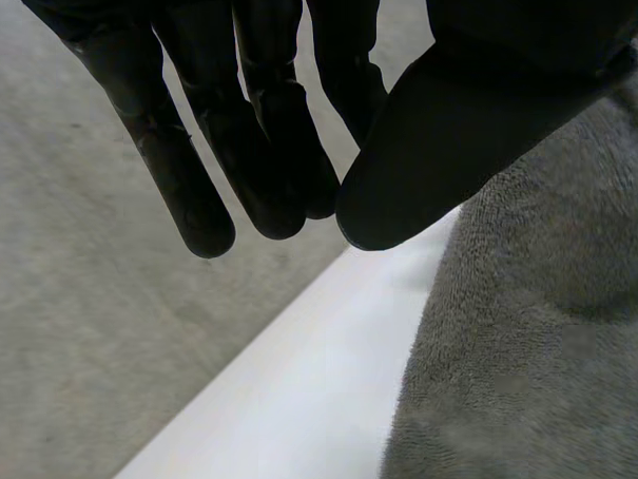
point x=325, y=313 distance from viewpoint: 60.3 cm
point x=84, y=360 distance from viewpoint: 57.7 cm
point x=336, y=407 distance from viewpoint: 38.6 cm
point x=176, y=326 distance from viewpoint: 64.6 cm
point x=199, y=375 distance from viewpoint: 65.4 cm
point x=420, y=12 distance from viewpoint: 102.6 cm
